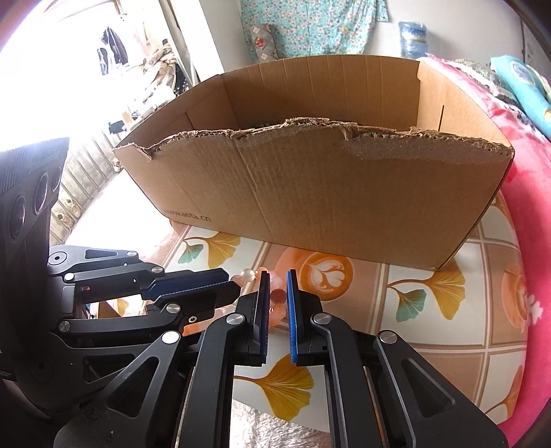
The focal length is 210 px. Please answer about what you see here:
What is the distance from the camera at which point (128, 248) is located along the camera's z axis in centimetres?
22.7

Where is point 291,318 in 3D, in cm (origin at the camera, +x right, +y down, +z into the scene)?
(0.4, 3.7, 8.1)

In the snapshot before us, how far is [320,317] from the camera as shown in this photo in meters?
0.08

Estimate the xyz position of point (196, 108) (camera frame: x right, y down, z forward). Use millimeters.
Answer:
(-119, -163, 244)

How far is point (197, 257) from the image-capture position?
0.635 feet

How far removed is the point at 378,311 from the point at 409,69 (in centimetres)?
27.1

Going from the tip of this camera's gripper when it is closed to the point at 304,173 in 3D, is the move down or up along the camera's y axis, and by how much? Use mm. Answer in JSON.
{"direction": "up", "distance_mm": 63}

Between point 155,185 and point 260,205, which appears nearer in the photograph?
point 260,205

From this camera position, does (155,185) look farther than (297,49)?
No

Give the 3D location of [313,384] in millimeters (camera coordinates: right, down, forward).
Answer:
(21, 102, 108)

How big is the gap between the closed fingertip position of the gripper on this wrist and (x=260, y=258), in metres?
0.05

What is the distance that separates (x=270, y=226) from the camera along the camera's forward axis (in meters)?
0.16

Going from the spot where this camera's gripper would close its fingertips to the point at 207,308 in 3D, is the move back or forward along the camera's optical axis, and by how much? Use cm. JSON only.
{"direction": "back", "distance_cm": 2.2}

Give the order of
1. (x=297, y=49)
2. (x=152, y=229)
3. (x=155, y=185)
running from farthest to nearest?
(x=297, y=49)
(x=152, y=229)
(x=155, y=185)

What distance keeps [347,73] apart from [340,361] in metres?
0.30

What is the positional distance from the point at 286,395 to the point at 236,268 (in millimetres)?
110

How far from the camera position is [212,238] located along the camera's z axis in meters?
0.20

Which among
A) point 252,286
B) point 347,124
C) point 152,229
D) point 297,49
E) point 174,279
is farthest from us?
point 297,49

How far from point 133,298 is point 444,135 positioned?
10.90 inches

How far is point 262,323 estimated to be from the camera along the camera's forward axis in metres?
0.08

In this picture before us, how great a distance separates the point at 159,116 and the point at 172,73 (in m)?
1.90

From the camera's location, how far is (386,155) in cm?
7.7

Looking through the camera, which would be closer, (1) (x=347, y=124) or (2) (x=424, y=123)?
(1) (x=347, y=124)

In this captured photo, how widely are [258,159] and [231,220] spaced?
0.08 meters

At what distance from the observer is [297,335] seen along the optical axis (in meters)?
0.07

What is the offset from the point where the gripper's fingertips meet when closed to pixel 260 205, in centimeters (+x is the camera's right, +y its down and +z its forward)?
(-1.6, -5.1, 1.3)

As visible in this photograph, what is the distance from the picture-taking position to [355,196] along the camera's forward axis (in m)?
0.10
